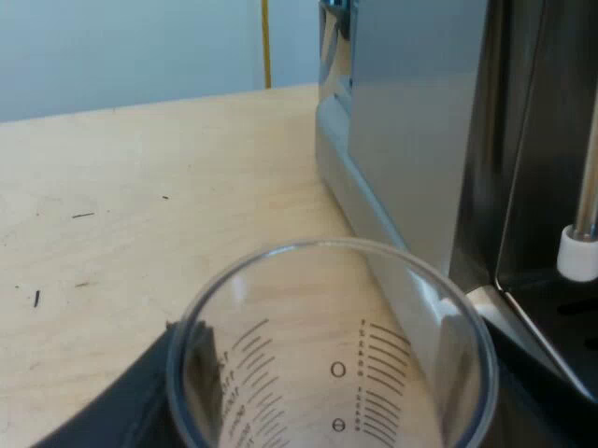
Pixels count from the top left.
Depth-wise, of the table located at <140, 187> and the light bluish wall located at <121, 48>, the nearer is the table.
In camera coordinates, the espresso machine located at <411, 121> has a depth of 21.6 centimetres.
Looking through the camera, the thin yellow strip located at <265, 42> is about 83.9 centimetres away.
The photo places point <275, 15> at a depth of 82.8 centimetres.
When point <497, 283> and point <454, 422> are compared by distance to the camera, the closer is point <454, 422>.
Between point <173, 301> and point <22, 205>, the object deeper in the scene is point <22, 205>.
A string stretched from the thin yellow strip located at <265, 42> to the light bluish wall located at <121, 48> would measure 20.3 centimetres.
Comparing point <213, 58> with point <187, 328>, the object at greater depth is point <213, 58>.
